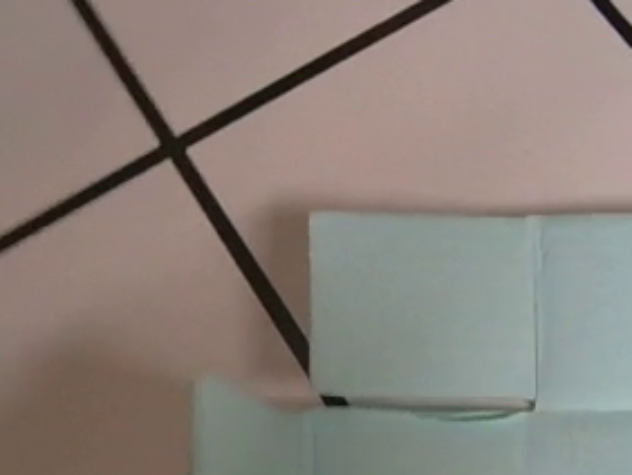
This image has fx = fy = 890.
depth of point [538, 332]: 17.5 cm
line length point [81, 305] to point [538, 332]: 9.3 cm
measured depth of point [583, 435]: 16.7 cm
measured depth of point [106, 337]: 18.0 cm
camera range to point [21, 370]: 17.8 cm
